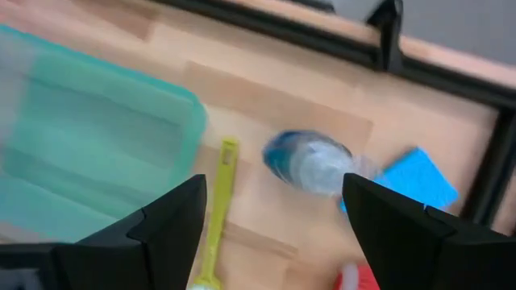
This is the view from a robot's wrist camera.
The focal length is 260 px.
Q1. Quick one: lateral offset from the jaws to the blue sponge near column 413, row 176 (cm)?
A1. That's 15.2 cm to the right.

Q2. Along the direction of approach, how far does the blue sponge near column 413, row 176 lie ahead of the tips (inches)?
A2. 5.7 in or so.

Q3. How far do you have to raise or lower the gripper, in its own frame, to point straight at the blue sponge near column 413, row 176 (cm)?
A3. It's 7.2 cm down in the gripper's frame.

